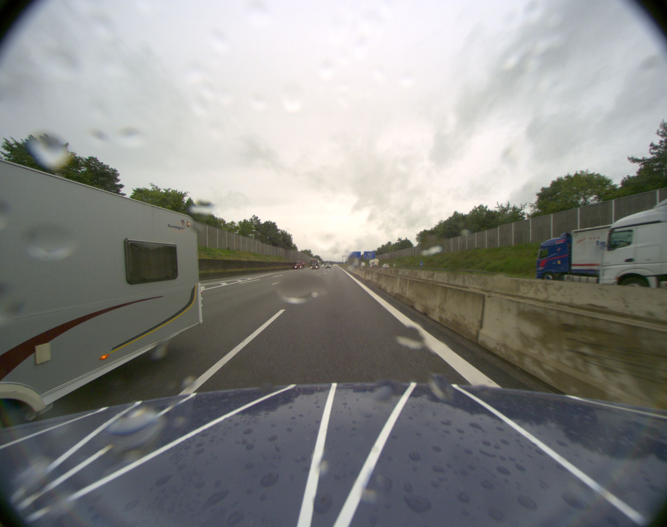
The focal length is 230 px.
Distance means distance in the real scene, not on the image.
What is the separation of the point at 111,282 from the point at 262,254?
233 ft

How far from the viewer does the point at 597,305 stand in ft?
19.4

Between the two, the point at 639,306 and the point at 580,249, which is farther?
the point at 580,249

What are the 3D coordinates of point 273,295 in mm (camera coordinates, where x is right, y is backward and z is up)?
(-3310, -12682, -1601)

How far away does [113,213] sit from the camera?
2845mm

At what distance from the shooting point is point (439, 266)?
51558 millimetres

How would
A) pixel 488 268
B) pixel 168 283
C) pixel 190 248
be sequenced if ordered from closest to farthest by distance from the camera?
pixel 168 283, pixel 190 248, pixel 488 268

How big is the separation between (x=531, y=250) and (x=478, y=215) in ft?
74.7

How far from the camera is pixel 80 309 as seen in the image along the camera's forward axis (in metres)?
2.47

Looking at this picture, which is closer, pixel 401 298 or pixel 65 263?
pixel 65 263

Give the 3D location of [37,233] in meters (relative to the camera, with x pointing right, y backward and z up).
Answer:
(-2.68, -2.11, 0.29)

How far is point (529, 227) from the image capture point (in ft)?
136

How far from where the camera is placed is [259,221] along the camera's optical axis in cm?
7912

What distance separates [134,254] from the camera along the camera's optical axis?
3120mm

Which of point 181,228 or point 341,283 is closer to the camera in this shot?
point 181,228

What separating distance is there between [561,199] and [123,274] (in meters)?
51.0

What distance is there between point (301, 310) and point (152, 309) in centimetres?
546

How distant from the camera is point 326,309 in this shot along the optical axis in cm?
860

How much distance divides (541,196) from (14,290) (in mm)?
57944

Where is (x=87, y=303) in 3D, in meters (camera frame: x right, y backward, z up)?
(-2.67, -2.52, -0.41)

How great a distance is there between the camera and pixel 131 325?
9.93 ft

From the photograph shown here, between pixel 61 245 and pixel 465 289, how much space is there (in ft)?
44.4

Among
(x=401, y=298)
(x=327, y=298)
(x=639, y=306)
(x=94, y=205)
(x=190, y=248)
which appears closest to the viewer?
(x=94, y=205)
